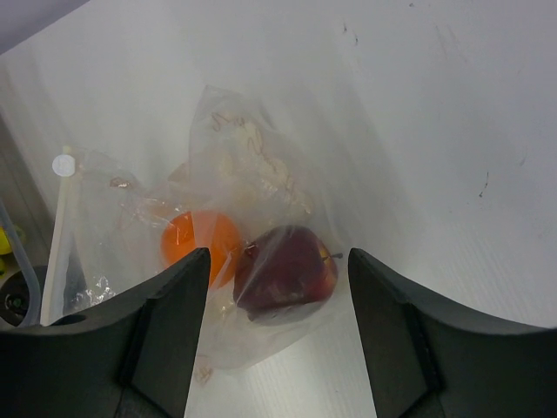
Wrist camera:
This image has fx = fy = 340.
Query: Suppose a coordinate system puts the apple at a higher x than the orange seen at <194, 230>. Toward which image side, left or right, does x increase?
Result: Right
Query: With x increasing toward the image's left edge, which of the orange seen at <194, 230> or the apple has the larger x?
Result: The orange
